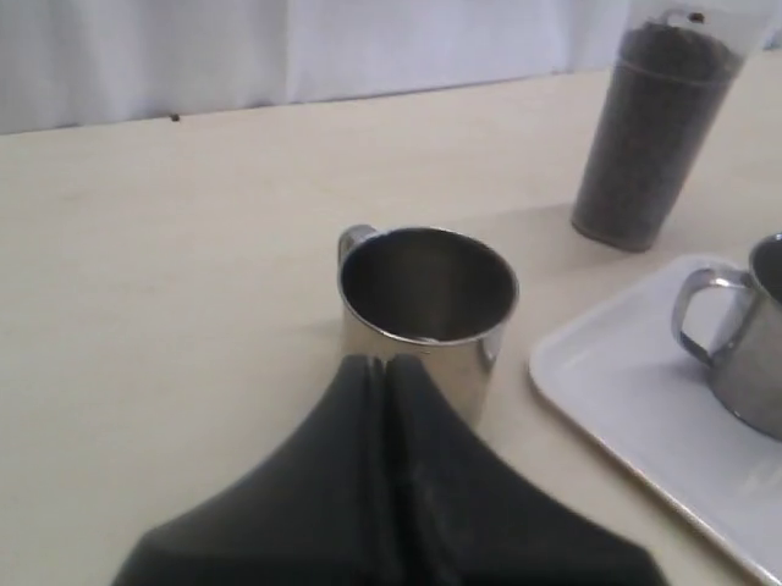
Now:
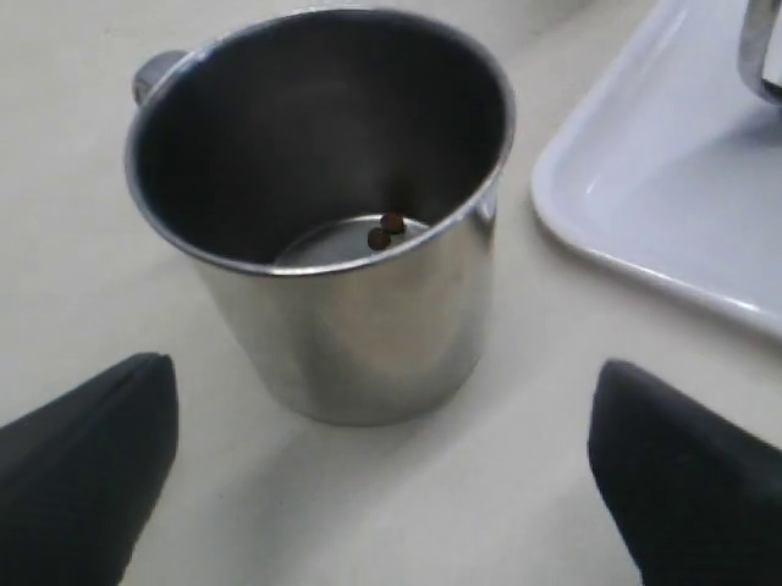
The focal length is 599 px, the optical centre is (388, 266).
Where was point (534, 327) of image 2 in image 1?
[505, 428]
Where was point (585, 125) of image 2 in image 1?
[576, 330]
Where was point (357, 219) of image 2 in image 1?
[425, 336]
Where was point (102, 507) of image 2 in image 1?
on the gripper
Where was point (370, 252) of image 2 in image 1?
[427, 356]
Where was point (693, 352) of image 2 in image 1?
[588, 471]
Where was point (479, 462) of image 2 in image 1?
hidden
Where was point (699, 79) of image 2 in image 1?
[659, 329]
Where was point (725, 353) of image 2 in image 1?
[605, 478]
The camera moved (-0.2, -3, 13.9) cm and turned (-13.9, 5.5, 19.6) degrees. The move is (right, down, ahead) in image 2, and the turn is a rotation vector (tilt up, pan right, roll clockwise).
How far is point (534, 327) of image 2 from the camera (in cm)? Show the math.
Same point in image 1: (505, 428)
Lens distortion: small
Corrected for the turn = (505, 428) rotated by (13.9, -5.5, -19.6) degrees = (466, 244)
Disparity in y = 244 - 327 = -83 px
Pixels from centre = 244 - 266 = -22 px
Depth = (focal length × move down - pixels from centre × move ahead) / disparity = (599 × (-3) - (-22) × 13.9) / (-83) = (-1797 - (-305.8)) / (-83) = -1491.2 / (-83) = 18.0 cm
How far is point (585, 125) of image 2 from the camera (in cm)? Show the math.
Same point in image 1: (576, 330)
Lens distortion: small
Corrected for the turn = (576, 330) rotated by (13.9, -5.5, -19.6) degrees = (503, 130)
Disparity in x = 503 - 585 = -82 px
Pixels from centre = 503 - 388 = 115 px
Depth = (focal length × move right - pixels from centre × move ahead) / disparity = (599 × (-0.2) - 115 × 13.9) / (-82) = (-119.8 - 1598.5) / (-82) = -1718.3 / (-82) = 21.0 cm
